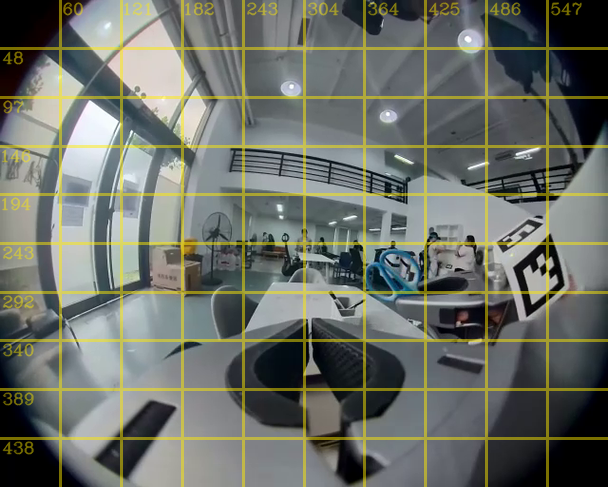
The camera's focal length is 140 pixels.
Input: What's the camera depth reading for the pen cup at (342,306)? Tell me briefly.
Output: Roughly 0.55 meters from the viewpoint.
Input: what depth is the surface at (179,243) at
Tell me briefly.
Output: It's roughly 2.50 meters from the lens.
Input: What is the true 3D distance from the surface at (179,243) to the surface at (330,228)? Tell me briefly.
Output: They're about 5.64 meters apart.
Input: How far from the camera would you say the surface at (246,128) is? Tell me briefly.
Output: 3.64 meters.
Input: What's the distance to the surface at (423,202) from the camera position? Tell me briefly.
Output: 3.54 meters.
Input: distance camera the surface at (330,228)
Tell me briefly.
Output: Maybe 6.53 meters.
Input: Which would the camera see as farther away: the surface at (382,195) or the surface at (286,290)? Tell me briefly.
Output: The surface at (382,195) is the more distant one.
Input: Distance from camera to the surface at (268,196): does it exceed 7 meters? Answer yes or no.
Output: No.
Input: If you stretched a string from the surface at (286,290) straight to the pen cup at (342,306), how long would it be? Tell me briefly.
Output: My estimate is 0.41 meters.
